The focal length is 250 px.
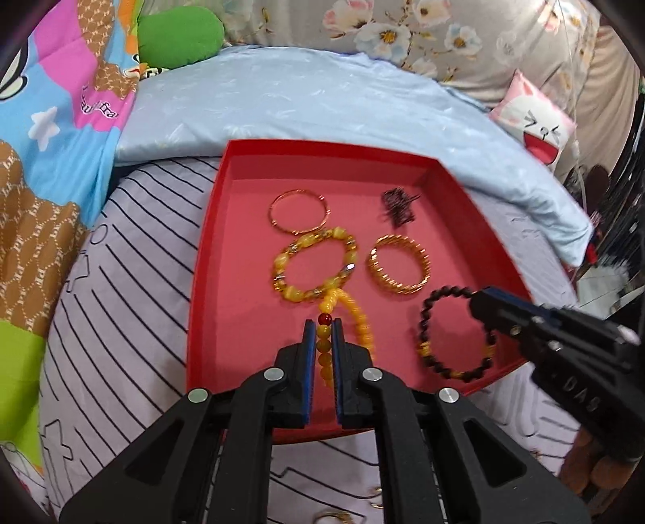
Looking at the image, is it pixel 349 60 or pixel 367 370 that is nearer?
pixel 367 370

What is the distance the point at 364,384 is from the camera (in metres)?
0.074

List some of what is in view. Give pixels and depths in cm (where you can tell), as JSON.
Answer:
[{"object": "gold bangle", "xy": [399, 263]}, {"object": "yellow bead bracelet", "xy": [359, 319]}, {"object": "dark bead bracelet", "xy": [456, 335]}, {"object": "red tray", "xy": [210, 257], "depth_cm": 15.1}]

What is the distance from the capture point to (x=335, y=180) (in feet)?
0.868

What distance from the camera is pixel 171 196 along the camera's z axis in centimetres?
21.7

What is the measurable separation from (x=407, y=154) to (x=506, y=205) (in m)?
0.238

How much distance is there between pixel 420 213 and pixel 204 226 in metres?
0.220

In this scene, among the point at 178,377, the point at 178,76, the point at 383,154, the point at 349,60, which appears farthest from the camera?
the point at 349,60

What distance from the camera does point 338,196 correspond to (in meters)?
0.250

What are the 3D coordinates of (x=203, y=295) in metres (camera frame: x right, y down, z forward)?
(-0.068, 0.019, 0.130)

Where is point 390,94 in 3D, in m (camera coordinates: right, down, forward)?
(0.160, -0.395, 0.475)

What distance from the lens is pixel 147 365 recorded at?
125 mm

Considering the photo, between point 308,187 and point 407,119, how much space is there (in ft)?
0.880

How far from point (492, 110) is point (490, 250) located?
1.042m

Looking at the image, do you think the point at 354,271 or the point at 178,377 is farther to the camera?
the point at 354,271

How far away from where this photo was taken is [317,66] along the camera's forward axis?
0.562 metres

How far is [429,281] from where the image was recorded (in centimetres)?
20.4

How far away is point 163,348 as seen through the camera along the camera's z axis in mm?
135
